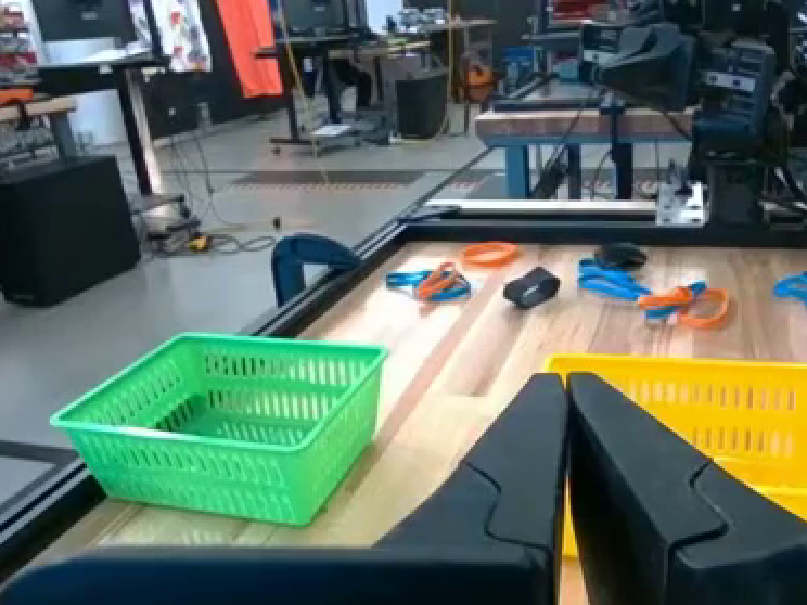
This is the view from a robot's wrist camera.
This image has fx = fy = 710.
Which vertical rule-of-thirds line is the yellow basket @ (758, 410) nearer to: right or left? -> Right.
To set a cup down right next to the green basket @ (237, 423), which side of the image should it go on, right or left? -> Left.
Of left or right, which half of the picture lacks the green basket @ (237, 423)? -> Right.
